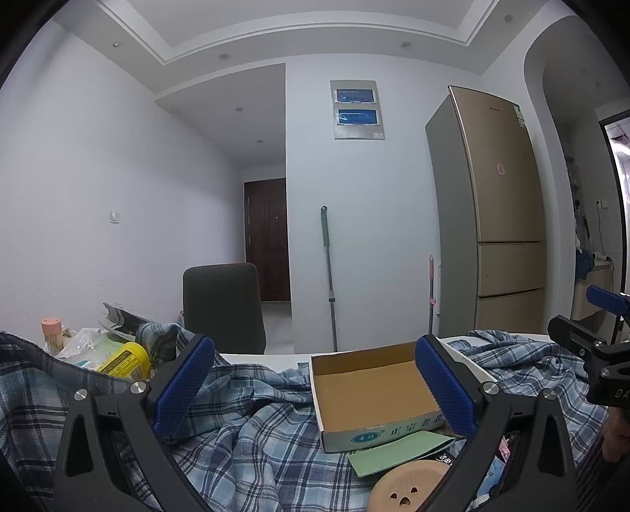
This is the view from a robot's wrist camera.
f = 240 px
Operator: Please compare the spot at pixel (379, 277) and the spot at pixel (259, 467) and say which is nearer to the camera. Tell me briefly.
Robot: The spot at pixel (259, 467), by the look of it.
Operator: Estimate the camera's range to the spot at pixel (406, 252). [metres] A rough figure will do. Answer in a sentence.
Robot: The spot at pixel (406, 252) sits about 1.4 meters away.
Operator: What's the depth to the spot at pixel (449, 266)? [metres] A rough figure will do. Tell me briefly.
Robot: Somewhere near 1.3 meters.
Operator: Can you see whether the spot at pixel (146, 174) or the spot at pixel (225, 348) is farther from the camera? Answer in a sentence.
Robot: The spot at pixel (146, 174) is farther.
